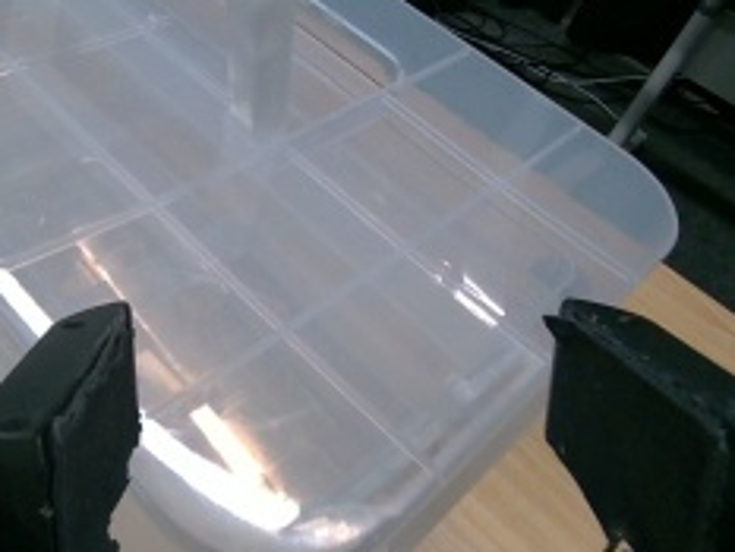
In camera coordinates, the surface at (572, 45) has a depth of 207.6 cm.
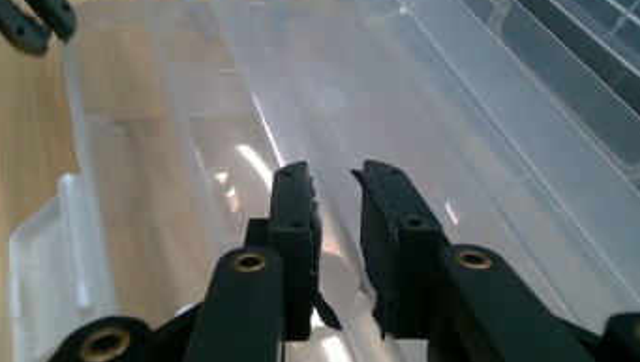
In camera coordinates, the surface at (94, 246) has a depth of 15.6 cm.
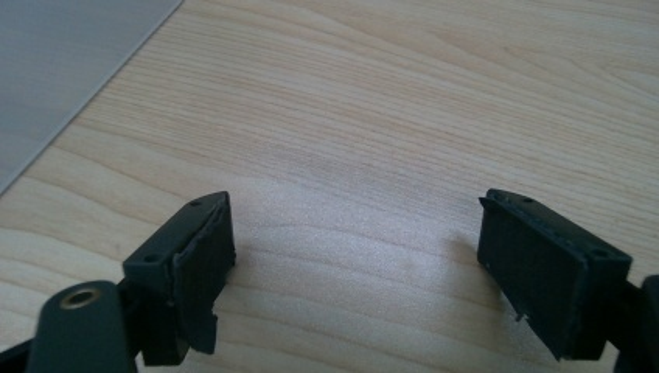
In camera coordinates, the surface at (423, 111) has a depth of 13.2 cm.
